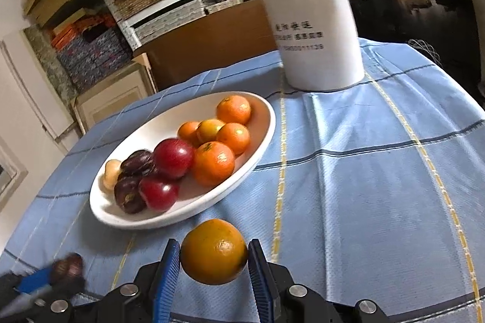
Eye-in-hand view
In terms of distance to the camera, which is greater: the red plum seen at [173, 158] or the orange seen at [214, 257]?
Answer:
The red plum
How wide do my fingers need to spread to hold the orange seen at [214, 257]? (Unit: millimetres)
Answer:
35 mm
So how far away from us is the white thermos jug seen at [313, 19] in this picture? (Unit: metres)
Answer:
0.241 m
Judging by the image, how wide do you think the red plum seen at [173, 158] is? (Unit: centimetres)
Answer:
3.8 cm
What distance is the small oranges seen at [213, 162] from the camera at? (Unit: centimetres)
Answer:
22.2 cm
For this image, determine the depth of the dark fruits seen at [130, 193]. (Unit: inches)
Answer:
9.7 in
